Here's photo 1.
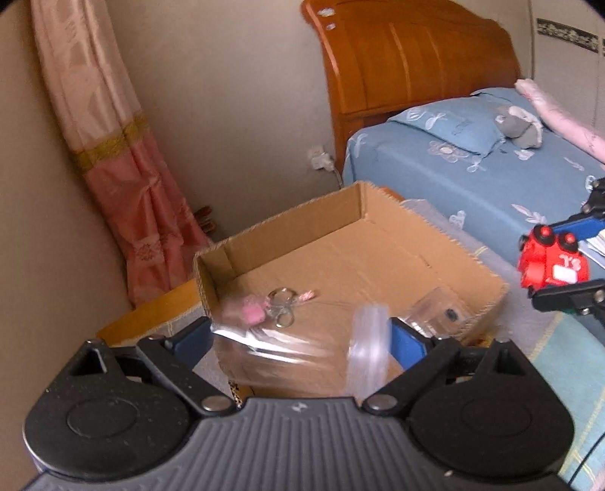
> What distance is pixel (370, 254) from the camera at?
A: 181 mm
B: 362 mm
B
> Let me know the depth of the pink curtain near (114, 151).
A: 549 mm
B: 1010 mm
A
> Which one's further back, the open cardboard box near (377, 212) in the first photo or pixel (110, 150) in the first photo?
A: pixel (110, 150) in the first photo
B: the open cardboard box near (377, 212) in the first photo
A
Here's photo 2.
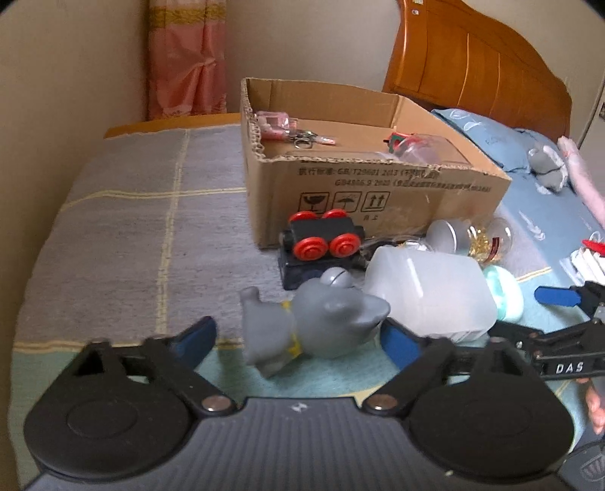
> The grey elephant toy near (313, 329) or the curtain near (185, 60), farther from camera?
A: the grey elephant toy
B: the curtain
B
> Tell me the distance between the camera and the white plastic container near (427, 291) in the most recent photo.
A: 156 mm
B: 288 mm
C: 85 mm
A
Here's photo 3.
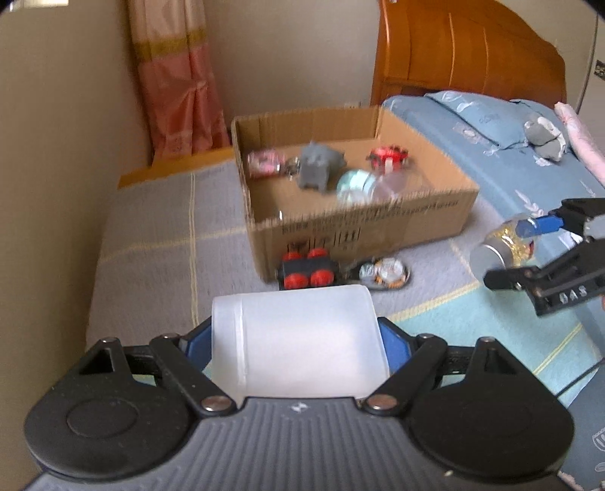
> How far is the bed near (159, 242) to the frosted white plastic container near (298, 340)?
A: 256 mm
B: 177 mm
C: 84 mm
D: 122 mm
A
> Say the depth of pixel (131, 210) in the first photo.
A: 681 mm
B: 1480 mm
A
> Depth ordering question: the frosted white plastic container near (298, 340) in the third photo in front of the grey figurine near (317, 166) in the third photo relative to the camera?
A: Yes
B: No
A
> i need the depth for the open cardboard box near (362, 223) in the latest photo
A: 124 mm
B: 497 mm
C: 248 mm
C
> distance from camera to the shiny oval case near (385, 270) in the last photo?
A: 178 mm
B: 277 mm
B
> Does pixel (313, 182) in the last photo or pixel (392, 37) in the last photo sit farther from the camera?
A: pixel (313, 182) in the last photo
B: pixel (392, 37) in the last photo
B
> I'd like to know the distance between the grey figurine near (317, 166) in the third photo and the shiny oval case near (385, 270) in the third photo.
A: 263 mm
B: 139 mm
B
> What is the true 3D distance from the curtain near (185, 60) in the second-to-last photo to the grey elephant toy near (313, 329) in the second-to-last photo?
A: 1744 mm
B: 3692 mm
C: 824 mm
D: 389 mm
C
